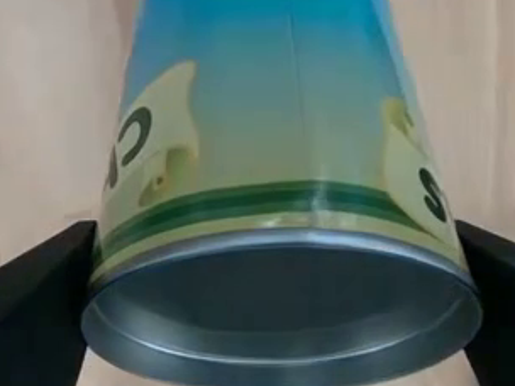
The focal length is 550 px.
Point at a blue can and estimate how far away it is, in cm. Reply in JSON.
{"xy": [276, 129], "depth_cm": 8.4}
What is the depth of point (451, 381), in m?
0.421
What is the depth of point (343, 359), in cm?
10.4
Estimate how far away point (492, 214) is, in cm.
26.2
